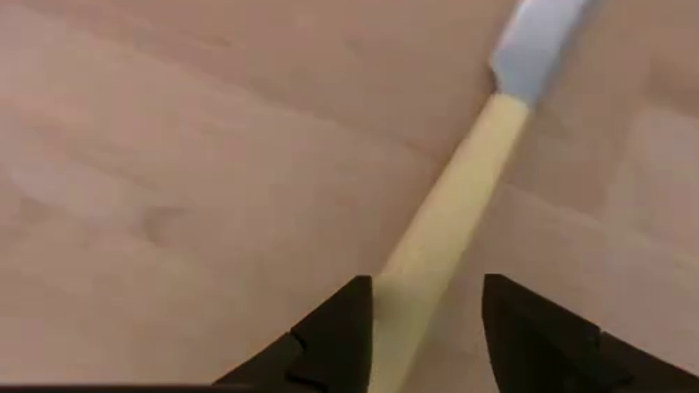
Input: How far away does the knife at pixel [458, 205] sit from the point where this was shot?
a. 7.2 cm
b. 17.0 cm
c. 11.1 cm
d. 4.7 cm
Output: c.
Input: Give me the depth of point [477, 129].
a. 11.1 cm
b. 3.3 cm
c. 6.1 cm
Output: a.
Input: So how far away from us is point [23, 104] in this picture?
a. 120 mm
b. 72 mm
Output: a.
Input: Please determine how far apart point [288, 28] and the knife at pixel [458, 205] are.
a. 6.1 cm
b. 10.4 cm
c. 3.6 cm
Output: a.
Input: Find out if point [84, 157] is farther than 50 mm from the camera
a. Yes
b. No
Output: a.
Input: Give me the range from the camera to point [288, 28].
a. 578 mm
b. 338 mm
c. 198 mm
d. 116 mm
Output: d.
